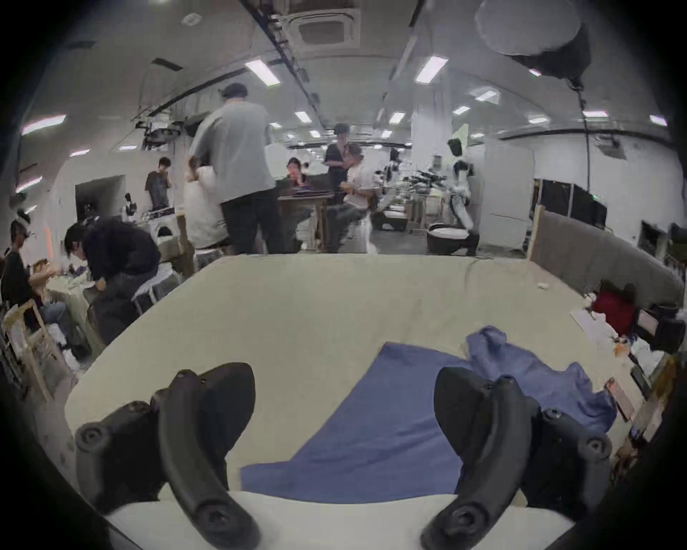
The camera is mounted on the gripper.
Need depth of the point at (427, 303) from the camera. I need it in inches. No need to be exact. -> The point at (427, 303) sits about 25 in away.
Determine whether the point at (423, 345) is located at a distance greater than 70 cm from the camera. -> No
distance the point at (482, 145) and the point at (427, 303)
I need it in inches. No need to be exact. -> I'd say 126 in.
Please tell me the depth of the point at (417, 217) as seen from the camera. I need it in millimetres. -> 4168 mm from the camera.
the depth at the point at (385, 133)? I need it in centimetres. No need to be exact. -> I'd say 617 cm.
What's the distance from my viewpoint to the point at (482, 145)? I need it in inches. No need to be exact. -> 87 in from the camera.
